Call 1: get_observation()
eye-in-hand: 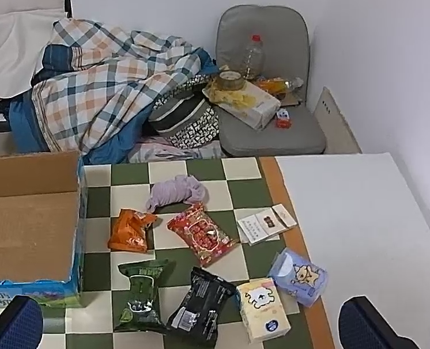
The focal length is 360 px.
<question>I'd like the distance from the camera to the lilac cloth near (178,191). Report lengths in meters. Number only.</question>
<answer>0.669</answer>
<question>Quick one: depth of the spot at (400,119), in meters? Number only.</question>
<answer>0.901</answer>
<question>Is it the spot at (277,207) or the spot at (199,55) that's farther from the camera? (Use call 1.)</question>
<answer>spot at (199,55)</answer>
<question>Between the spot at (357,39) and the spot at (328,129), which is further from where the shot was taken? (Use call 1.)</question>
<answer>spot at (328,129)</answer>
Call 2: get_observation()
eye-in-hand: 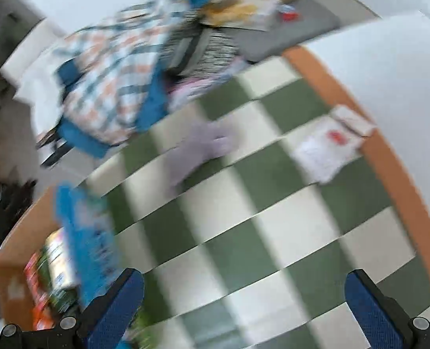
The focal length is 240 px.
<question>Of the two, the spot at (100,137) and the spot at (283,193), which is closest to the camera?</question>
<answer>spot at (283,193)</answer>
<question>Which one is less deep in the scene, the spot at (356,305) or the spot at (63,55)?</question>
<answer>spot at (356,305)</answer>
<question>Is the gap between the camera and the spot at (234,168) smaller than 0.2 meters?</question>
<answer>no</answer>
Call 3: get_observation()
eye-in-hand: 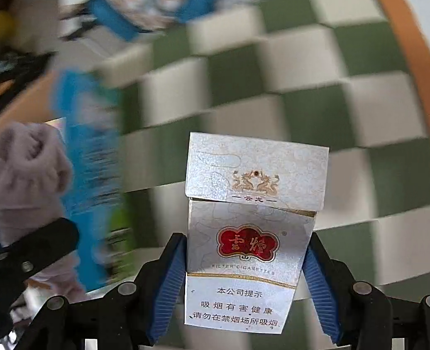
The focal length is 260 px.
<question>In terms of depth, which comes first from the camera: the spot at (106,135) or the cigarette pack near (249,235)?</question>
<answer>cigarette pack near (249,235)</answer>
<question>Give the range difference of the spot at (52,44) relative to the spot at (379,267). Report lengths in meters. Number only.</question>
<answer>1.399</answer>
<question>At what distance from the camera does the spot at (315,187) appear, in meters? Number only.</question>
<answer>0.094</answer>
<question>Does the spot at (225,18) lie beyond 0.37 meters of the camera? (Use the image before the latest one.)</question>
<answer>yes</answer>
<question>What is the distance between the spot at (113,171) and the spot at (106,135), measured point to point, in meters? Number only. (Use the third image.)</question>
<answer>0.049</answer>
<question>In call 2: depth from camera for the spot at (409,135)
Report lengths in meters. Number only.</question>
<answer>0.255</answer>
